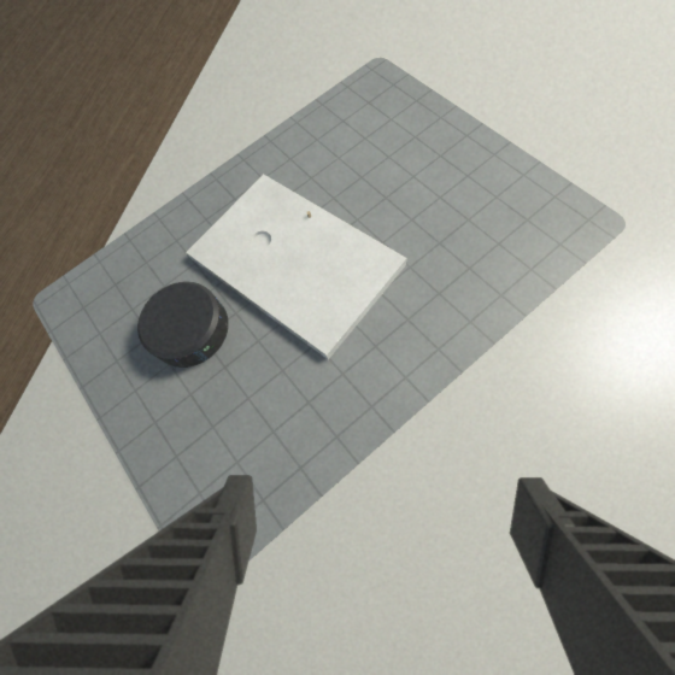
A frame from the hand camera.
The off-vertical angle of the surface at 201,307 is 90°.
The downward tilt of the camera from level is 67°.
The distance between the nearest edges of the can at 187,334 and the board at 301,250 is 0.8 inches.
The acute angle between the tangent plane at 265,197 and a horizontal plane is 0°.
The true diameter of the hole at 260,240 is 1.0 inches.
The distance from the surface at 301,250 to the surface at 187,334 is 5.8 inches.
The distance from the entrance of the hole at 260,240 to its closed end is 0.2 inches.
